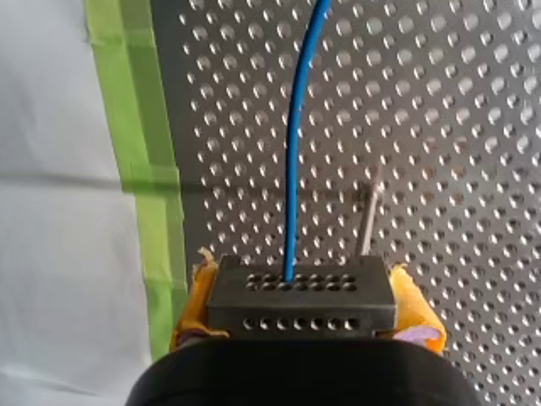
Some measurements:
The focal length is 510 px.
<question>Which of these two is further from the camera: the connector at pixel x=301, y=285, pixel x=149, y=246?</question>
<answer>Pixel x=149, y=246.</answer>
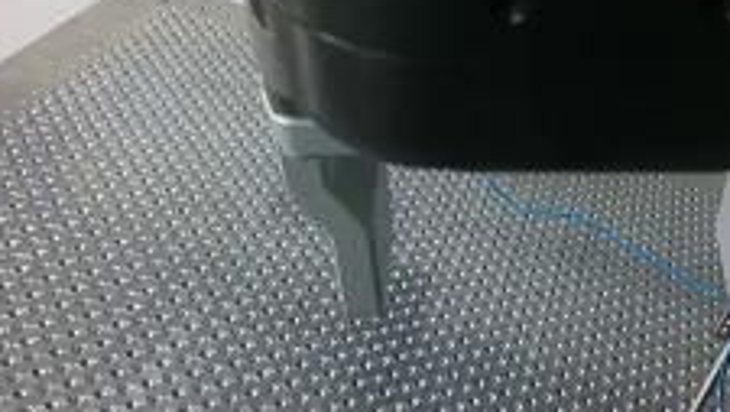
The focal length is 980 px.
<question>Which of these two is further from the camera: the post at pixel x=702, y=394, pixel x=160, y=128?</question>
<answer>Pixel x=160, y=128.</answer>
